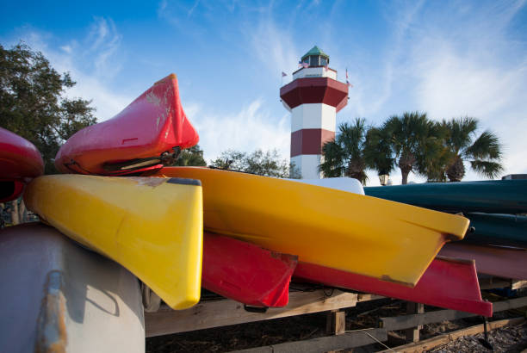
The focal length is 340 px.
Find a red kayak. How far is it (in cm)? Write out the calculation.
Pixel: (428, 288)
Edges: (294, 275), (492, 306)
Size in pixels = √((492 − 294)² + (306 − 275)²) = 200 px
True size ≈ 112.0 cm
Depth = focal length × true size ÷ size in pixels = 340 × 112.0 ÷ 200 = 190.4 cm
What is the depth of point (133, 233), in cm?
109.3
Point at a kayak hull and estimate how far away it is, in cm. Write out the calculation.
Pixel: (325, 224)
Edges: (159, 175), (461, 237)
Size in pixels = √((461 − 159)² + (237 − 175)²) = 308 px
True size ≈ 143.1 cm
Depth = focal length × true size ÷ size in pixels = 340 × 143.1 ÷ 308 = 158.0 cm
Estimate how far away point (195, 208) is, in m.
1.065
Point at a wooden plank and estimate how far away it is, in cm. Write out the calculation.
Pixel: (239, 313)
Edges: (145, 324), (355, 298)
Size in pixels = √((355 − 145)² + (324 − 298)²) = 212 px
True size ≈ 121.9 cm
Depth = focal length × true size ÷ size in pixels = 340 × 121.9 ÷ 212 = 195.5 cm
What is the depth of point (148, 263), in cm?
104.3
